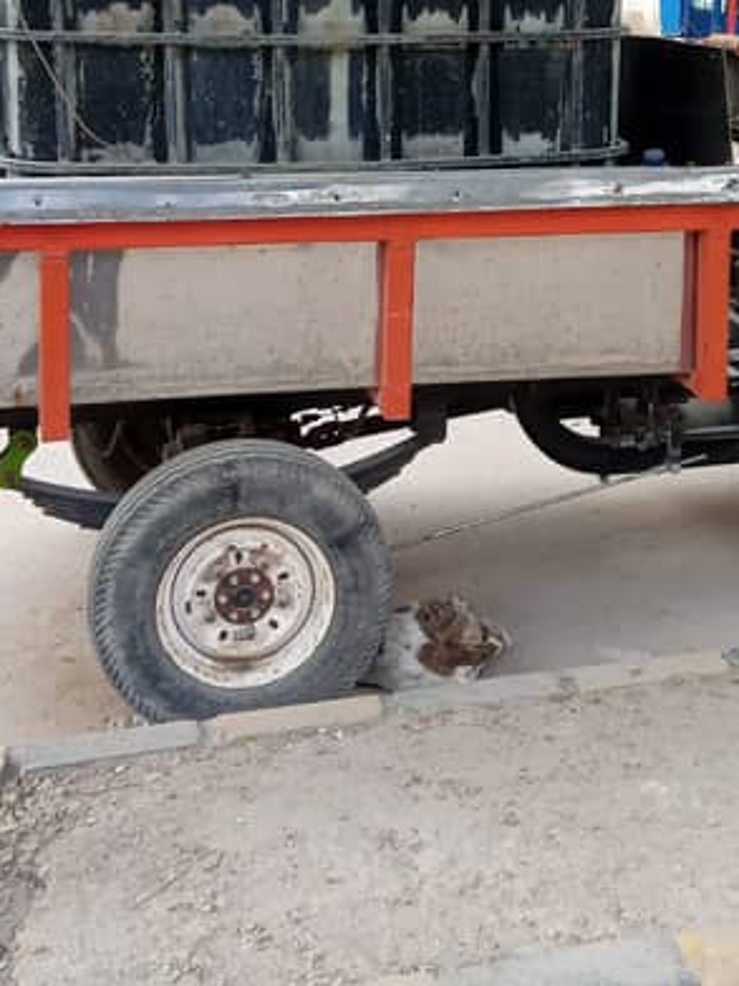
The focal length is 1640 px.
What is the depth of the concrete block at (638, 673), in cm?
352.1
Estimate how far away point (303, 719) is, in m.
3.303
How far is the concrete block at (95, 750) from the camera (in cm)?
319.1
